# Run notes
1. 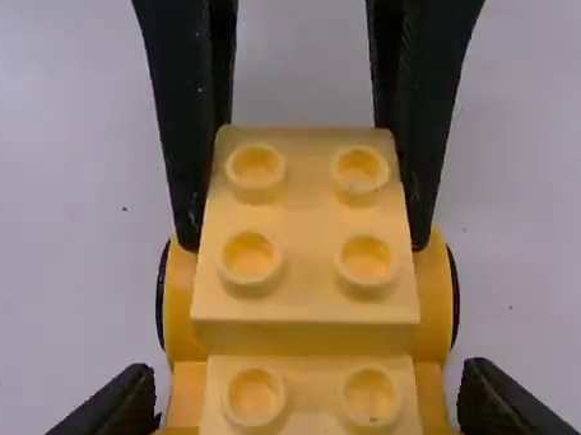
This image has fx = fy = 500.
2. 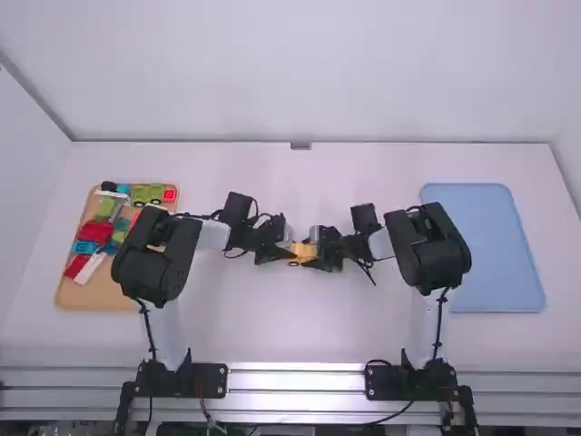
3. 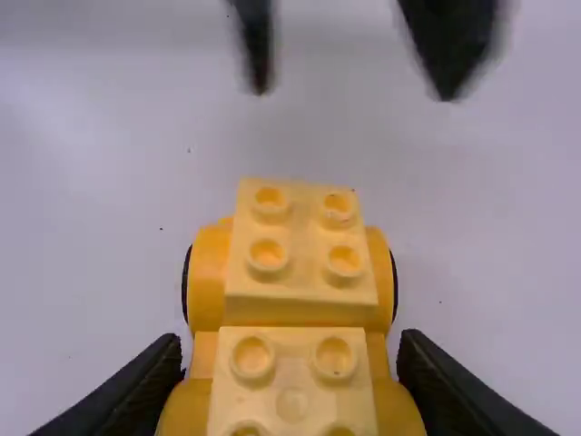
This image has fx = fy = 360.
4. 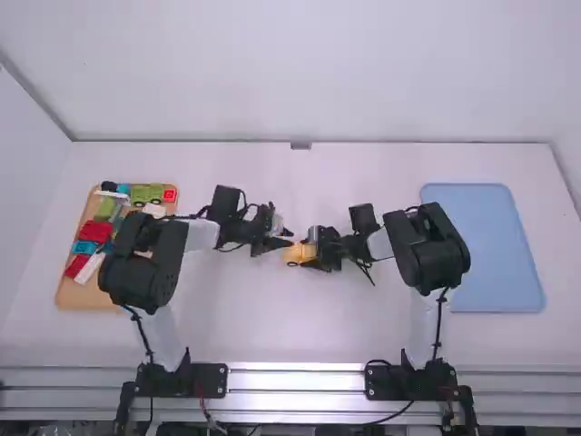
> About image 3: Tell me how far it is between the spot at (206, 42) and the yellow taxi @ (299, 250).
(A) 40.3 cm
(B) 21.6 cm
(B) 21.6 cm
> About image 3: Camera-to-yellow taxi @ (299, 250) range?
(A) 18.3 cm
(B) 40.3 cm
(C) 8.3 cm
(C) 8.3 cm
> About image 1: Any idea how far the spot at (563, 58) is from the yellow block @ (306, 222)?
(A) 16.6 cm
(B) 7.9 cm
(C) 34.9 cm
(A) 16.6 cm
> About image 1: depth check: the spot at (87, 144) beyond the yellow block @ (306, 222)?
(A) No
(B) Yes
(B) Yes
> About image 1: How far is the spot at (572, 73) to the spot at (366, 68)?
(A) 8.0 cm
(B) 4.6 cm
(A) 8.0 cm
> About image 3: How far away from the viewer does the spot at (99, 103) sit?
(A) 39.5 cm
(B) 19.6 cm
(B) 19.6 cm
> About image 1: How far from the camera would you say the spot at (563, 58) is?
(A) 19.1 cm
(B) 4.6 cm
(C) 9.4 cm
(A) 19.1 cm
